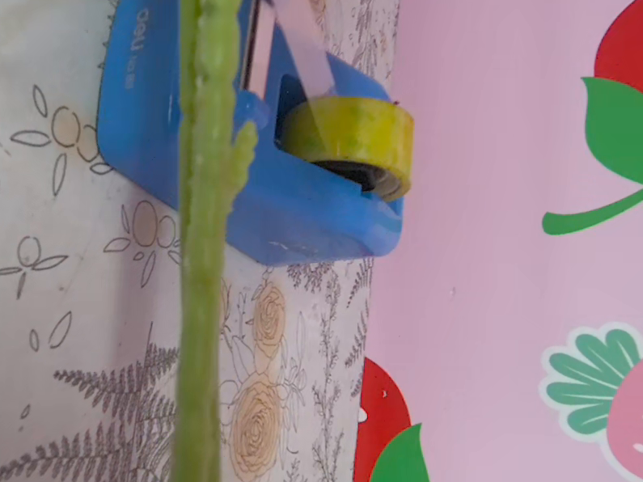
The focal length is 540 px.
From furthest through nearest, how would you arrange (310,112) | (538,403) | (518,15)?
(518,15)
(538,403)
(310,112)

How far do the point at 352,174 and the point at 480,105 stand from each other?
232 millimetres

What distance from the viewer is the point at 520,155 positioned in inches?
14.59

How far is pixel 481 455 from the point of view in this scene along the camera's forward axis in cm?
32.9

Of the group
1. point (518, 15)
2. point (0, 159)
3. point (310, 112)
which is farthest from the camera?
point (518, 15)

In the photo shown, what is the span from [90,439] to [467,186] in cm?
29.5

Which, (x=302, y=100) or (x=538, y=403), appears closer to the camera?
(x=302, y=100)

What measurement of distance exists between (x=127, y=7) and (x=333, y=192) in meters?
0.078

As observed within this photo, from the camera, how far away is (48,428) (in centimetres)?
12.3

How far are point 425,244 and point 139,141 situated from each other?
0.870 feet

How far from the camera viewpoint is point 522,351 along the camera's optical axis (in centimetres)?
33.9

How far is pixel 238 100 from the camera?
12.6cm

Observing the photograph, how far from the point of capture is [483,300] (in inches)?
13.93

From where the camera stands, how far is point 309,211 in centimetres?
16.8

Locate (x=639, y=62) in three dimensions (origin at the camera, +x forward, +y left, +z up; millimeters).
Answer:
(362, -171, 92)

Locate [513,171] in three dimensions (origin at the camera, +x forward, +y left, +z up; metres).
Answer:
(0.369, -0.110, 0.038)

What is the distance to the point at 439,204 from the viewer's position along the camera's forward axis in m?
0.380

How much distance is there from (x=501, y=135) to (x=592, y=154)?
0.049 m

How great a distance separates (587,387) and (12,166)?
12.06 inches

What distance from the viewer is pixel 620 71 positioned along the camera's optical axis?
364 millimetres

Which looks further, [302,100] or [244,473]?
[244,473]

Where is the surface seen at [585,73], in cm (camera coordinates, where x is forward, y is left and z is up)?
(37.0, -14.8, 9.0)

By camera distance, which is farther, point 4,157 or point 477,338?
point 477,338
